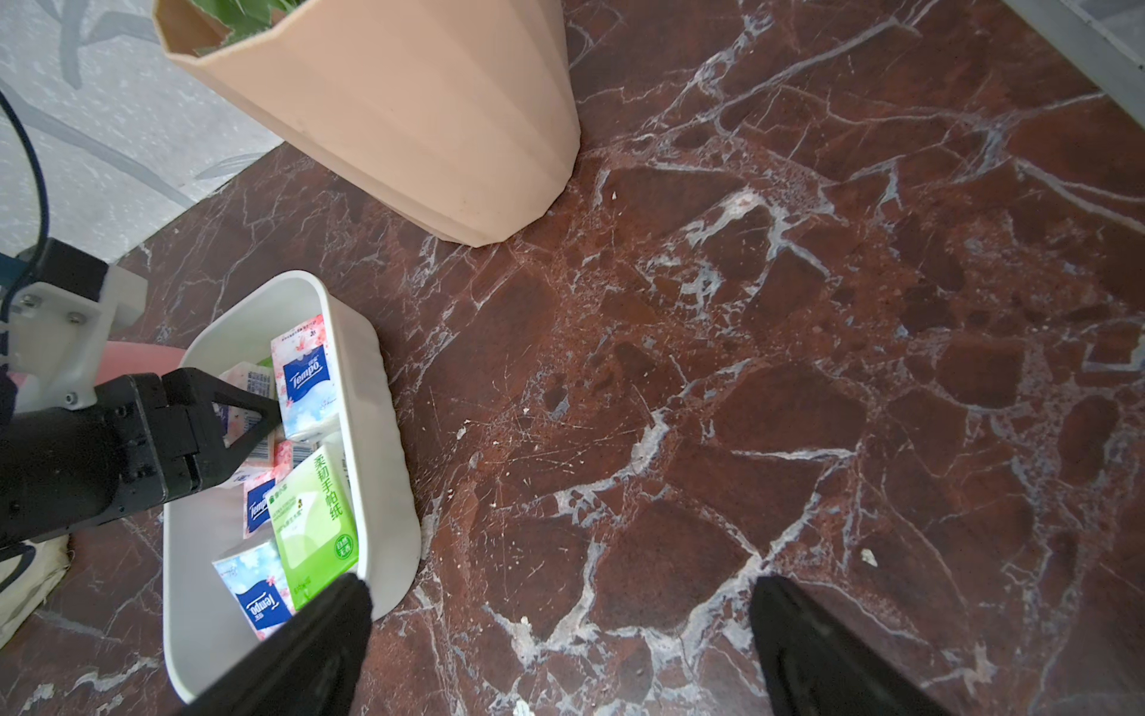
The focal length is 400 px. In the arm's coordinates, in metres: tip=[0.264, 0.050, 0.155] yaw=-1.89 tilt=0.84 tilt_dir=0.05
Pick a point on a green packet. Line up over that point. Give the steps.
Green packet: pixel (312, 515)
Going straight down, the gripper lands at: (657, 534)
Error right in the picture ~ -0.195 m
Error up in the picture ~ 0.007 m
Picture right, in the arm's axes = (cos(yaw), sin(yaw)) = (cos(-1.89), sin(-1.89)) = (-0.314, -0.949)
Picture up, in the arm's axes = (-sin(yaw), cos(yaw)) = (0.949, -0.314)
Move = error right * picture right + error up * picture up = -0.195 * (-0.314, -0.949) + 0.007 * (0.949, -0.314) = (0.068, 0.183) m
New position = tip + move = (0.264, 0.050) + (0.068, 0.183) = (0.332, 0.233) m
Length of the move = sqrt(0.068**2 + 0.183**2) = 0.195 m
Lined up before moving (within 0.02 m)? 0.195 >= 0.02, so no
